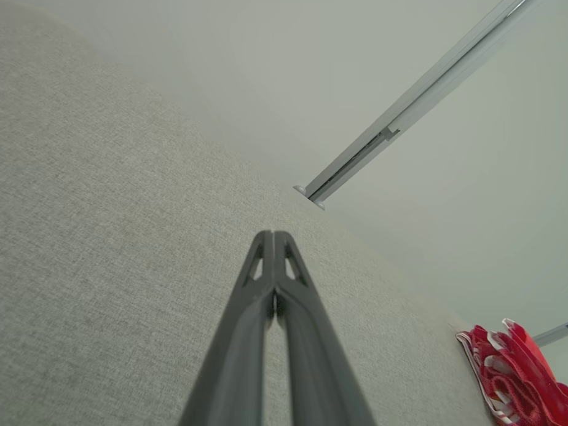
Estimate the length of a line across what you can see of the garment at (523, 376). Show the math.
Actual size ≈ 9.1 cm
Opposite edges: (483, 394), (549, 366)
Size in the image = sqrt((549 - 483)^2 + (394 - 366)^2) = 72 px
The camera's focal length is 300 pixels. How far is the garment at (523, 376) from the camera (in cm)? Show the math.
Depth = focal length * actual size / size in the image = 300 * 9.1 / 72 = 37.9 cm
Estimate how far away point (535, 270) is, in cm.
90.7
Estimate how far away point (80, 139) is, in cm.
23.2
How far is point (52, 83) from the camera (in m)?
0.255
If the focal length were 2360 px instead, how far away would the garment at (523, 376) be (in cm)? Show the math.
Depth = focal length * actual size / size in the image = 2360 * 9.1 / 72 = 298.3 cm
